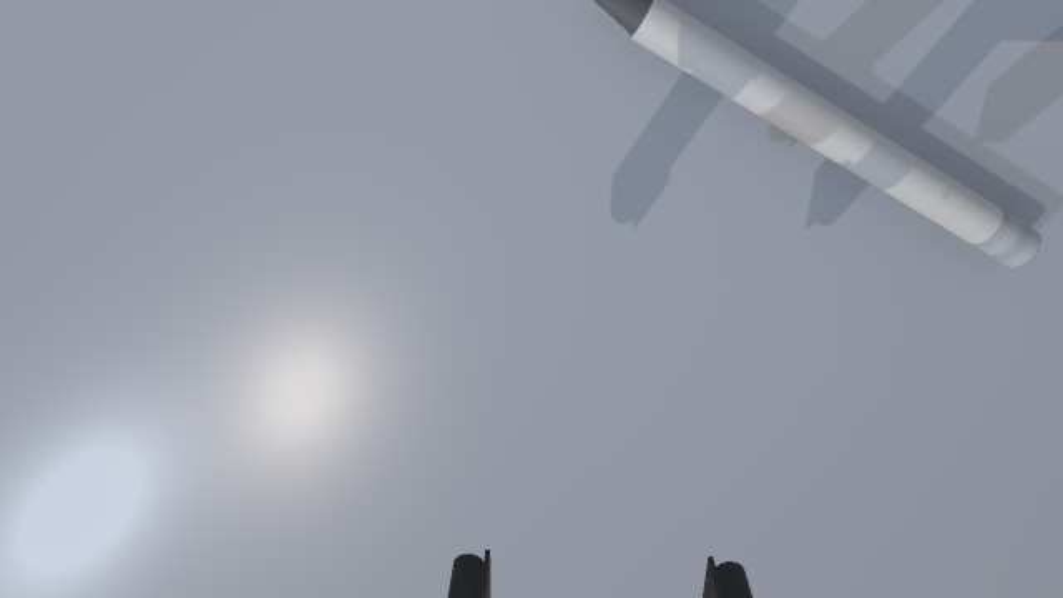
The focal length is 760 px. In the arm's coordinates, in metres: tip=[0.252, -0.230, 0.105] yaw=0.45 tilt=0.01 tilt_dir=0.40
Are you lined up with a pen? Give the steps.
Pen: pixel (824, 127)
Going straight down, the gripper lands at: (580, 374)
Offset right in the image ≈ 0.050 m
Offset up in the image ≈ 0.069 m
Image right, in the arm's axes = (cos(yaw), sin(yaw)) = (cos(0.45), sin(0.45)) = (0.900, 0.435)
Image up, in the arm's axes = (-sin(yaw), cos(yaw)) = (-0.435, 0.900)
Move = offset right · image right + offset up · image up = 0.050 · (0.900, 0.435) + 0.069 · (-0.435, 0.900) = (0.015, 0.084) m
Goal = tip + move = (0.252, -0.230) + (0.015, 0.084) = (0.267, -0.146) m
Length of the move = √(0.015² + 0.084²) = 0.085 m
Lined up (within 0.02 m)? 0.085 ≥ 0.02, so no
